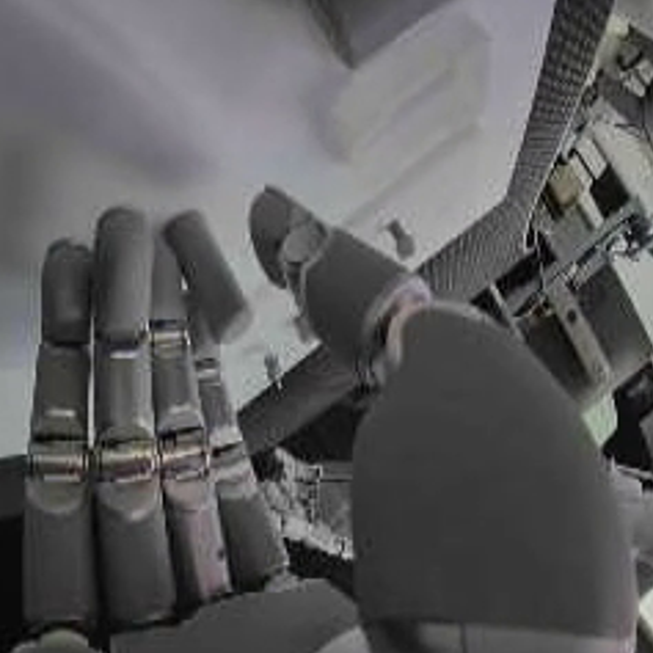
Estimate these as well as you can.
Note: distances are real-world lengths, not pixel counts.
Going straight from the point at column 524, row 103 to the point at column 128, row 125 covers 0.241 m.
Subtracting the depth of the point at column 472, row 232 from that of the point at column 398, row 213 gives -0.141 m.
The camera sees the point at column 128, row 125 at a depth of 0.093 m.
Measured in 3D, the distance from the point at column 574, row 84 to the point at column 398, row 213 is 0.175 m.
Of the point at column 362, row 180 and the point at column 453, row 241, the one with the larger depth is the point at column 453, row 241.
